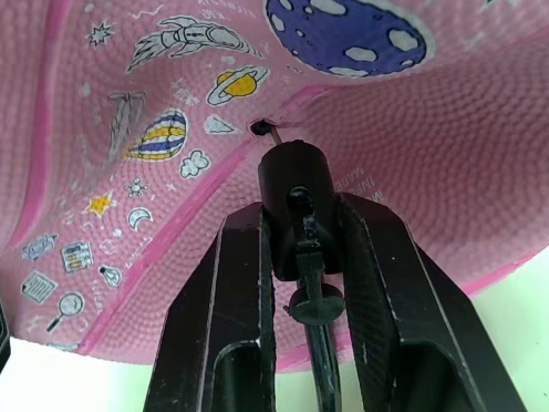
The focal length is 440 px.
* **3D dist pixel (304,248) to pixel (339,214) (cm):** 1.1
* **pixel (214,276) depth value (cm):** 7.2
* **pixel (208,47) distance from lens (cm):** 9.1
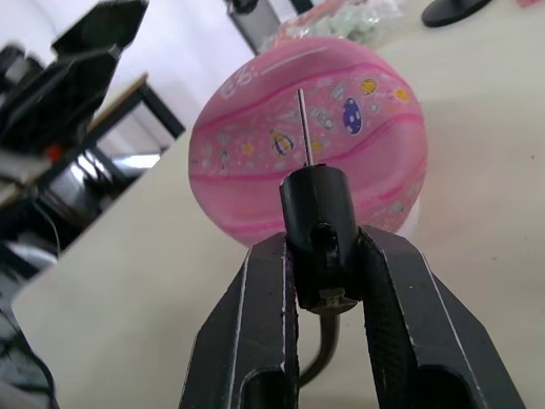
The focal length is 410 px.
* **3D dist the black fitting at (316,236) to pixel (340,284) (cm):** 1.2
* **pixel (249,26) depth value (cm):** 81.8
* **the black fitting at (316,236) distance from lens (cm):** 9.3
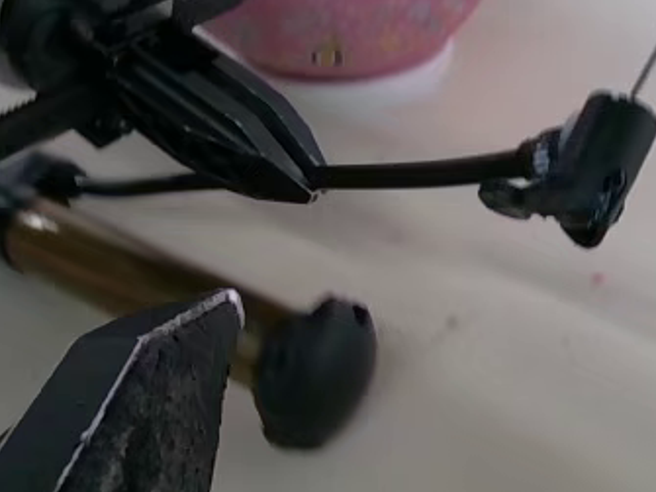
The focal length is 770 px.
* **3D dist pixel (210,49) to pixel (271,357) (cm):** 10.1
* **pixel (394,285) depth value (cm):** 27.8
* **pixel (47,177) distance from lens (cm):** 31.7
